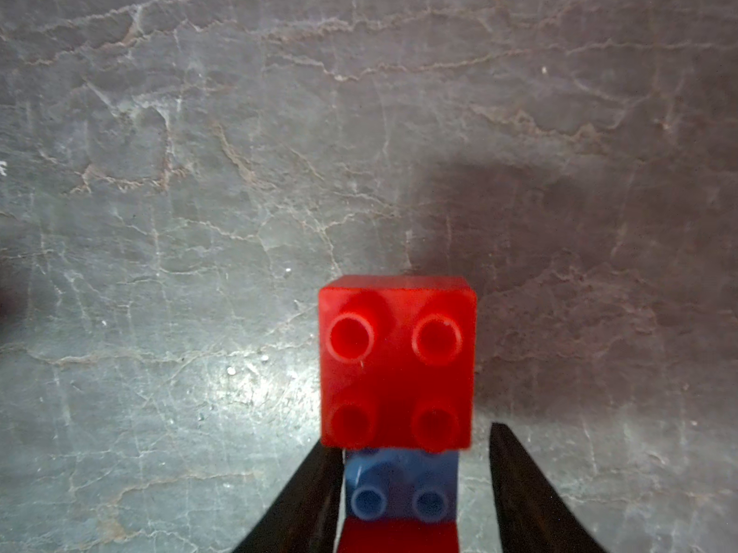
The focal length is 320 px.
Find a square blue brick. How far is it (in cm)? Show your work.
Position in the image: (400, 484)
Opposite edges: (345, 483), (456, 486)
Size in the image = sqrt((456 - 345)**2 + (486 - 483)**2) = 111 px
True size ~ 3.0 cm
Depth = focal length * true size / size in the image = 320 * 3.0 / 111 = 8.6 cm
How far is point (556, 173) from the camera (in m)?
0.12
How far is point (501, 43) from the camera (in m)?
0.11
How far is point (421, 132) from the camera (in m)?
0.12
